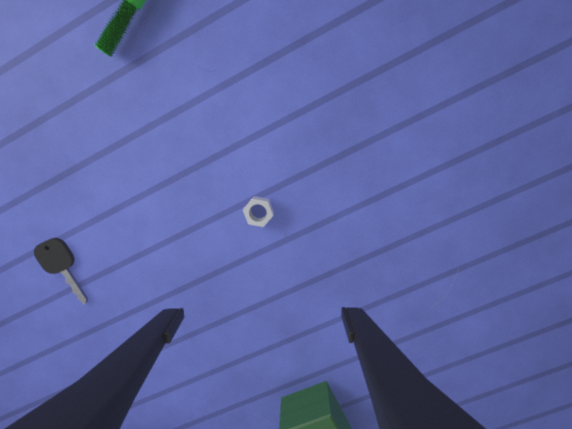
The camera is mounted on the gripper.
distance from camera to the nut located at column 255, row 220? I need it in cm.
23.3 centimetres.
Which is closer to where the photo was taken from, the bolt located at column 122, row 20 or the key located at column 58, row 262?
The bolt.
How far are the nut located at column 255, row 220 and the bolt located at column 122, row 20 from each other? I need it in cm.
15.3 centimetres.
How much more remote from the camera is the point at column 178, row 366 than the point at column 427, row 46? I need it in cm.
6.5 centimetres.
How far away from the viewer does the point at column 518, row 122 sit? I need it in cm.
21.8 centimetres.
